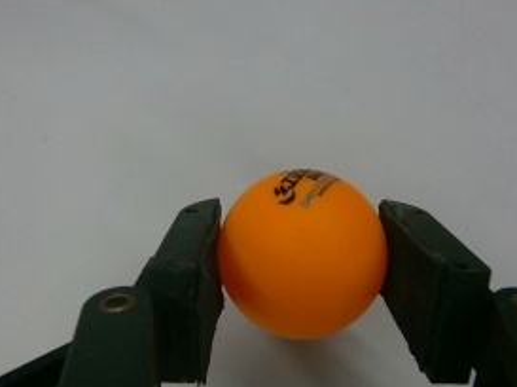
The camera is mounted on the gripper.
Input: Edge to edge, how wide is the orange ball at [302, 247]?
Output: about 0.03 metres
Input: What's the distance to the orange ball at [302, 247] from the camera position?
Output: about 0.08 metres
